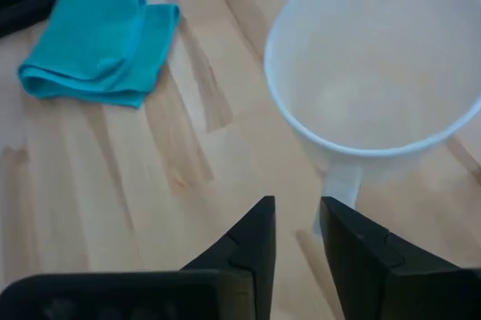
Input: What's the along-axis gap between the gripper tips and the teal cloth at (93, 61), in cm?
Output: about 26.1 centimeters
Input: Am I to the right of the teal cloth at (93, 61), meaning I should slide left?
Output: yes
